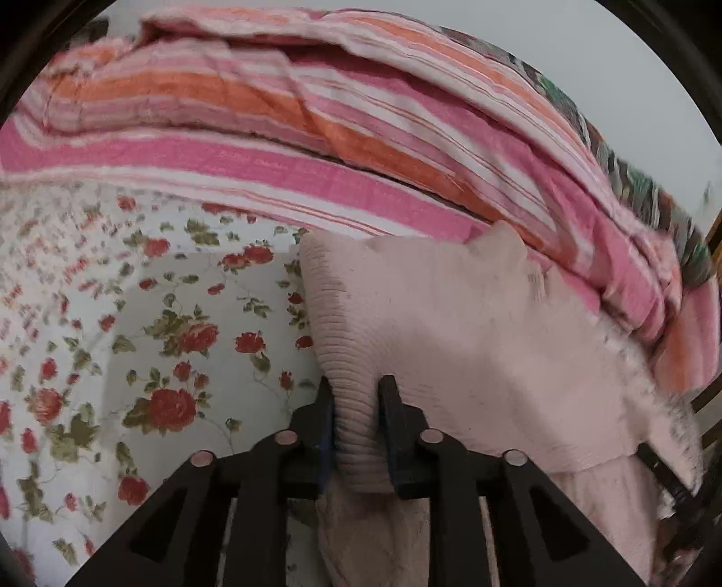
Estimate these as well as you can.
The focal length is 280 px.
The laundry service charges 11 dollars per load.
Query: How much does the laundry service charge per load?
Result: It charges 11 dollars per load.
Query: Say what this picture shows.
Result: My black gripper is at a pale pink knit garment on a floral sheet, with a striped blanket bunched up behind it.
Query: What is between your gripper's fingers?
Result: The ribbed edge of a pale pink garment
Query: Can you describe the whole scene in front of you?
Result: A pale sheet printed with red roses and green leaves is spread out, and a pale pink knit garment rests on it with its ribbed edge between my black gripper fingers. Behind them is a bunched-up blanket with pink, orange and white stripes, with a darker patterned fabric partly visible beyond it. A plain pale wall is in the background.
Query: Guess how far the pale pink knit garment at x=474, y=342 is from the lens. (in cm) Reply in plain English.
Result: It's 16.7cm away.
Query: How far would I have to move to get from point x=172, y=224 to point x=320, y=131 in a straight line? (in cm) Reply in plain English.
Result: Roughly 15.8cm in a straight line.
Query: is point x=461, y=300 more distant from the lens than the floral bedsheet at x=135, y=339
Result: Yes.
